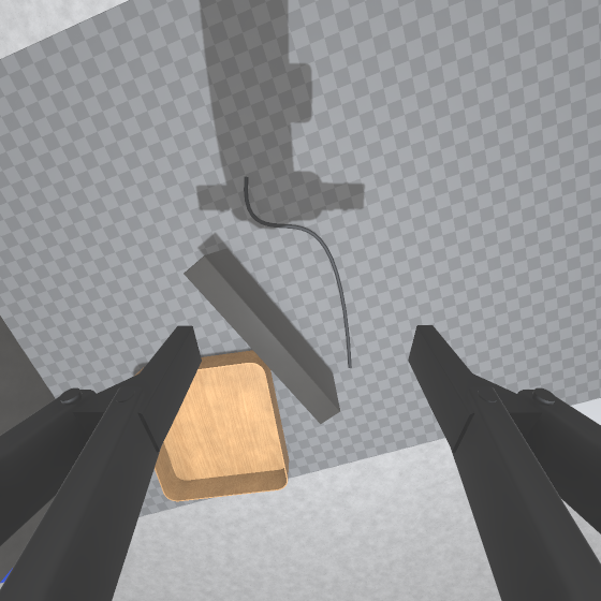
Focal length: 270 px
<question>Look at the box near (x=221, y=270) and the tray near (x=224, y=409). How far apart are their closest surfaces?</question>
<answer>Approx. 33 mm.</answer>
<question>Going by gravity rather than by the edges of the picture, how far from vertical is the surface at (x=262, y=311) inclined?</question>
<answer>Approx. 0°.</answer>
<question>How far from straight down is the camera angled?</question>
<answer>Approx. 16°.</answer>
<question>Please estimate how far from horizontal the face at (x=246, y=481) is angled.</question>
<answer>Approx. 90°.</answer>
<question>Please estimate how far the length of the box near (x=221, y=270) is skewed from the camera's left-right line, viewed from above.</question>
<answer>Approx. 52°.</answer>
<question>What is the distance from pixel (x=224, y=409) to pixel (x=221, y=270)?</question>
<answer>Approx. 271 mm.</answer>
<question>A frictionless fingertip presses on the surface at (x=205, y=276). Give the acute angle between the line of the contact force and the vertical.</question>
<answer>Approx. 0°.</answer>
